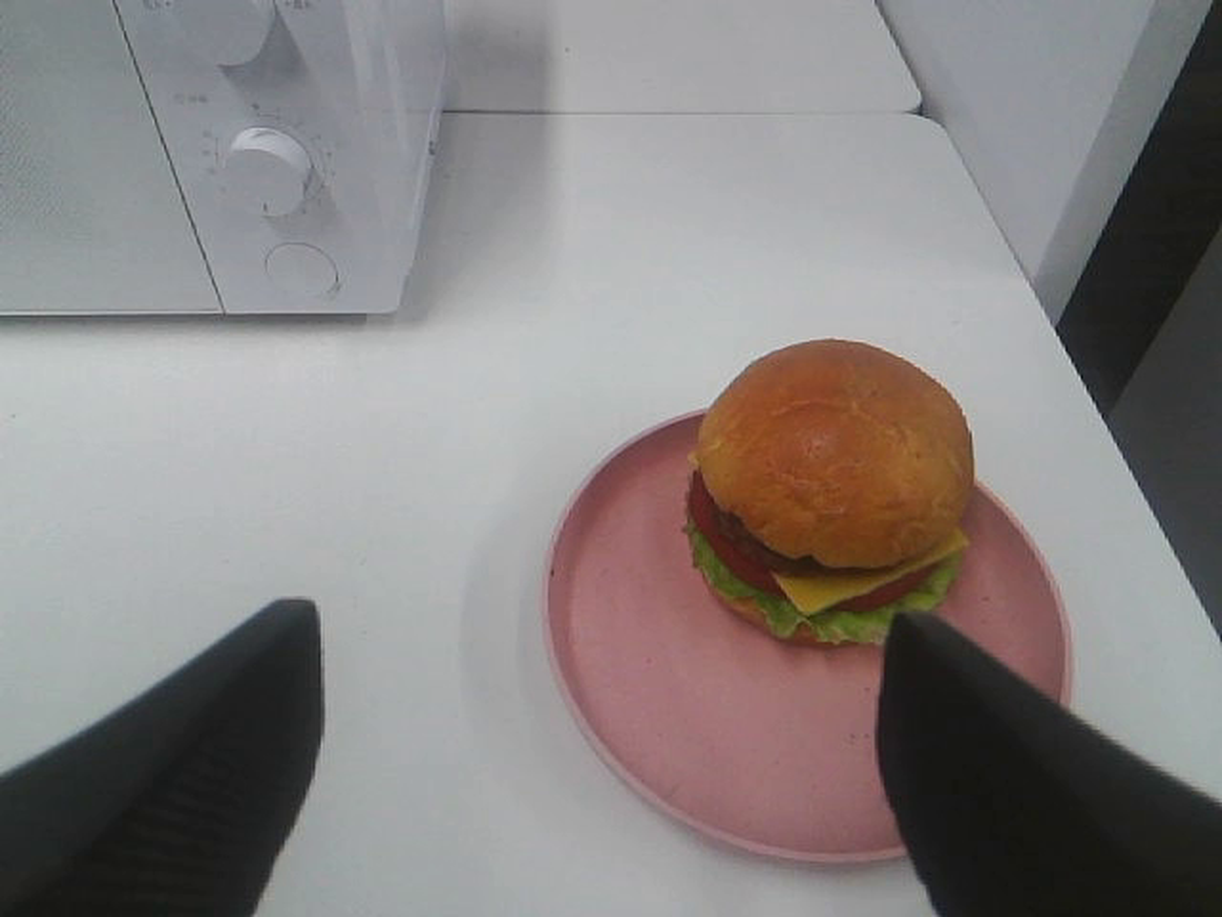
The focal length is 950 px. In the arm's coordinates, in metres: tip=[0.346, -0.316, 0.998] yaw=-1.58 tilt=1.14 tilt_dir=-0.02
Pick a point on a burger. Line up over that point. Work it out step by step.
Burger: pixel (835, 488)
Spot straight below the gripper: below the image
Gap right in the image ≈ 0.089 m
Gap up in the image ≈ 0.159 m
Image right, in the arm's axes = (cos(yaw), sin(yaw)) = (cos(-1.58), sin(-1.58)) = (-0.009, -1.000)
Image up, in the arm's axes = (-sin(yaw), cos(yaw)) = (1.000, -0.009)
Move = gap right × image right + gap up × image up = 0.089 × (-0.009, -1.000) + 0.159 × (1.000, -0.009) = (0.158, -0.090) m
New position = tip + move = (0.346, -0.316) + (0.158, -0.090) = (0.504, -0.406) m
Length of the move = √(0.158² + (-0.090)²) = 0.182 m
Lined up already (within 0.02 m)? 0.182 ≥ 0.02, so no
